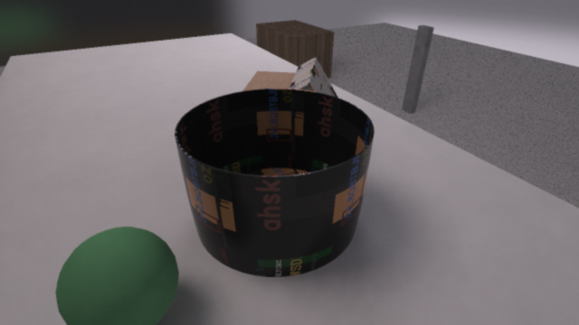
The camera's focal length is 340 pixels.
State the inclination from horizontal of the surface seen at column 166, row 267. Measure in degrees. 66
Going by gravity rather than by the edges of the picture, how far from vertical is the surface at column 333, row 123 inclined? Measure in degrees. 1
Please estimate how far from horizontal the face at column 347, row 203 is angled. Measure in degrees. 89
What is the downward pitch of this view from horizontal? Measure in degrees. 32
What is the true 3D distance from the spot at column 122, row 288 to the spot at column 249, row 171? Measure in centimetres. 20.0
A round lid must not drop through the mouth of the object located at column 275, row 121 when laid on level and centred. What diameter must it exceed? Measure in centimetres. 14.8
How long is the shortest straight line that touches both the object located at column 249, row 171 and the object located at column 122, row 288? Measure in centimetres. 3.0
